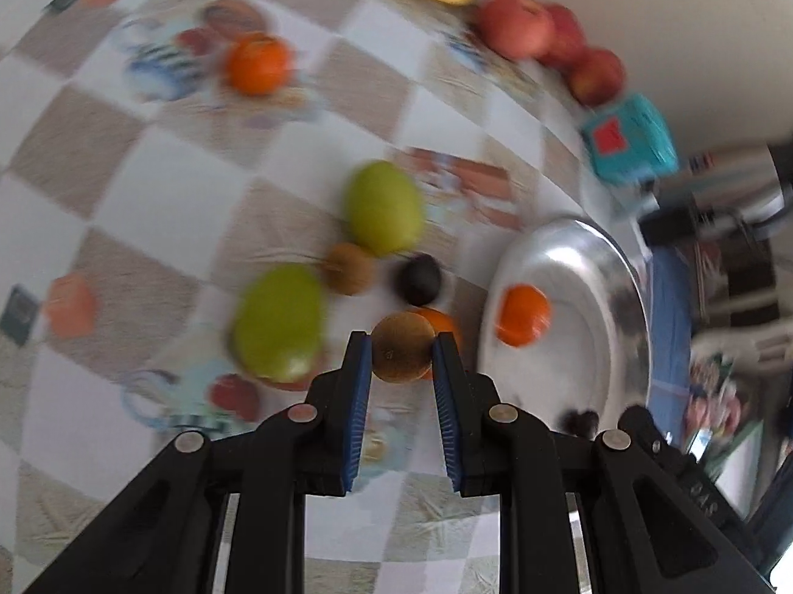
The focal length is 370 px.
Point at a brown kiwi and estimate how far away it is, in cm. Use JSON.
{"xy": [402, 338], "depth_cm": 12.3}
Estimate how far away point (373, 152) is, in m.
0.223
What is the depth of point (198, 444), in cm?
6.1
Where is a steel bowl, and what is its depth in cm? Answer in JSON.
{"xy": [591, 360], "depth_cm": 28.8}
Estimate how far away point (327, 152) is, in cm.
20.7
